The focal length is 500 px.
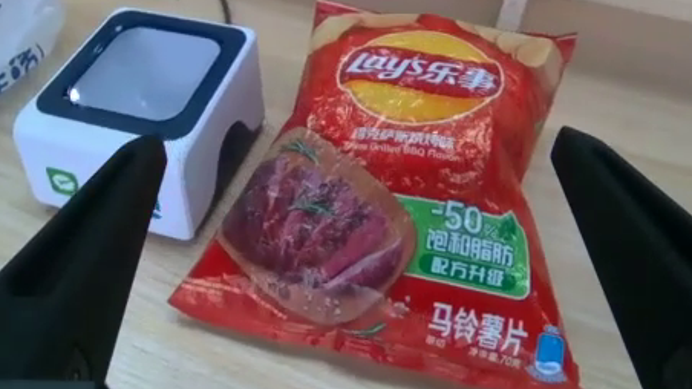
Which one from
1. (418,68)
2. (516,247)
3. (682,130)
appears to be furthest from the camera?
(682,130)

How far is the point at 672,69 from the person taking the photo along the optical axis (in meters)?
0.417

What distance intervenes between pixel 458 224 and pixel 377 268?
0.126ft

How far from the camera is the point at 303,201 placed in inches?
8.79

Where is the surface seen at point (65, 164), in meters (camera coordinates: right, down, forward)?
(-0.141, -0.015, 0.247)

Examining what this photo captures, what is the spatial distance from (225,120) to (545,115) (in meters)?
0.180

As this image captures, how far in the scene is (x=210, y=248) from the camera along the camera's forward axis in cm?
22.6

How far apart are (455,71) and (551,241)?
11.0cm

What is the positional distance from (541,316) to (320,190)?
10.2 cm

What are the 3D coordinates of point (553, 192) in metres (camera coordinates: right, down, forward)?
(0.125, -0.002, 0.312)

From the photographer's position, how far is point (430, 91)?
249 millimetres

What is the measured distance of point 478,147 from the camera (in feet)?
0.759

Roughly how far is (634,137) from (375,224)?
240 millimetres

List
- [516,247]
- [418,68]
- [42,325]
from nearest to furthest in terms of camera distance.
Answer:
[42,325] < [516,247] < [418,68]

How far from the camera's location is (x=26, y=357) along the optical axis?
63mm

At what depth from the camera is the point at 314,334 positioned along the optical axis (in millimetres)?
219

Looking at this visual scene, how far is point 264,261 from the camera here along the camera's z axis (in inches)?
8.55

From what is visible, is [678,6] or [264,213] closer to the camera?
[264,213]

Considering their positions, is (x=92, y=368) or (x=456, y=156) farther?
(x=456, y=156)

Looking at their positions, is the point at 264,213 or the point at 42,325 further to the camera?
the point at 264,213

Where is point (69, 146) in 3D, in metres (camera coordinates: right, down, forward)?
(-0.134, -0.023, 0.239)

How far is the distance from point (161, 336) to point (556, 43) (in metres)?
0.270

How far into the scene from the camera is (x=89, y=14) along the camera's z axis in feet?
1.405
